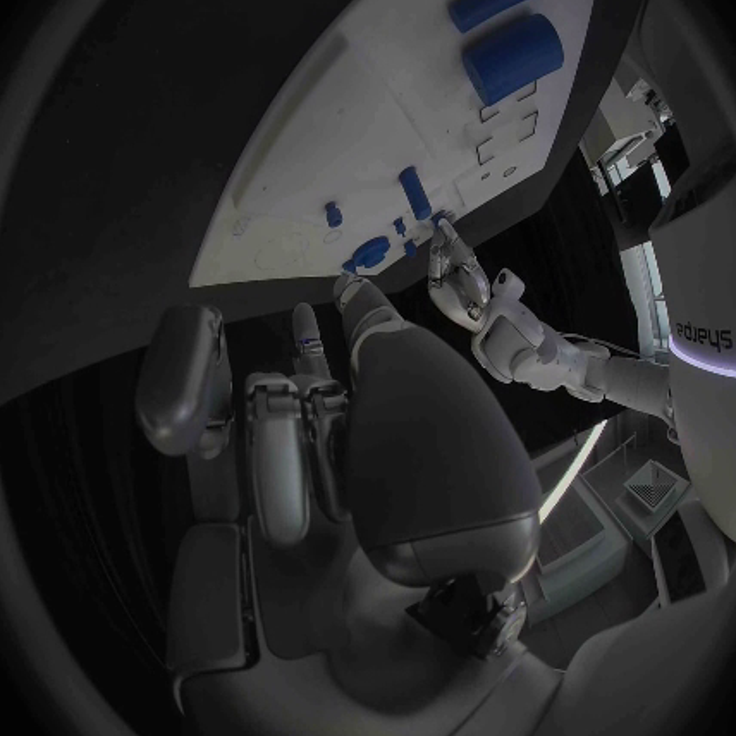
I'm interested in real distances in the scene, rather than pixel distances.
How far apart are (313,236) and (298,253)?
0.029 metres

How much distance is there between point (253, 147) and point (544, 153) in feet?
1.244

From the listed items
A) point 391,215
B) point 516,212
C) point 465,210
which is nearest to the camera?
point 391,215

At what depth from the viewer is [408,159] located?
154 millimetres

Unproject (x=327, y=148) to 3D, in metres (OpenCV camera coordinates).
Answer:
(-0.025, -0.108, 0.115)

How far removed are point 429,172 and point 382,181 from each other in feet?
0.168

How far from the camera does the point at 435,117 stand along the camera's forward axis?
0.439 ft

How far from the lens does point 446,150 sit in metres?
0.177

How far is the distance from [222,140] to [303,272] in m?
0.212

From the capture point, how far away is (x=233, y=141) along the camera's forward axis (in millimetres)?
96

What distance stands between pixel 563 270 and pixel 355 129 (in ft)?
5.295

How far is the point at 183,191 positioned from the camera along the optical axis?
4.03 inches

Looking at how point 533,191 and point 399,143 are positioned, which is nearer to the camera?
point 399,143

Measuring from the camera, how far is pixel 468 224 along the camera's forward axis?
44.3 centimetres

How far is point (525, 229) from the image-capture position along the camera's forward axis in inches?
46.44

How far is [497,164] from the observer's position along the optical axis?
0.703ft

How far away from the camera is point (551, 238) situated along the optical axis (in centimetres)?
107.9

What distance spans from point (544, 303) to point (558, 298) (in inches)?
3.92

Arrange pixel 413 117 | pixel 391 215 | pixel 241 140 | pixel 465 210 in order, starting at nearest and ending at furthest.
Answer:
pixel 241 140 → pixel 413 117 → pixel 391 215 → pixel 465 210

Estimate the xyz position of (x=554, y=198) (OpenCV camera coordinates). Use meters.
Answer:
(1.134, -0.798, 0.968)

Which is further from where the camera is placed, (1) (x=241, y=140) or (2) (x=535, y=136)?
(2) (x=535, y=136)

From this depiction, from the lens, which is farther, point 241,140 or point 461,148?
point 461,148

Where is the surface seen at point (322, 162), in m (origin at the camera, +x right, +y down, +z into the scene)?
(-0.029, -0.106, 0.123)
